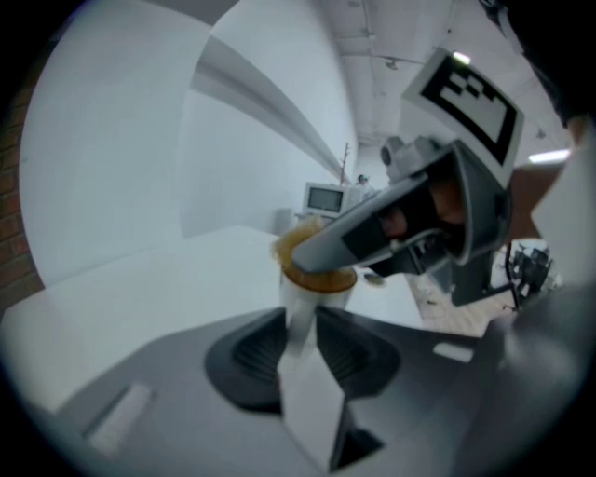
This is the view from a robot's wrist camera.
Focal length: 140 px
What's the straight distance from the cup at (304,297) over to the point at (287,138)? Reply in plain English.

Around 47.2 in.

is the cup at (304,297) more distant from the lens than the point at (236,115)
Reply YES or NO.

NO.

Say how far the point at (390,266) is from the point at (215,139). Reply in plain English.

I get 30.2 in.

Distance from camera to the point at (228,310): does it exceed 13 in? Reply YES or NO.

NO.

Measure how far the point at (189,284) and the point at (288,118) are from each other. Reply in plain English.

About 46.8 in apart.

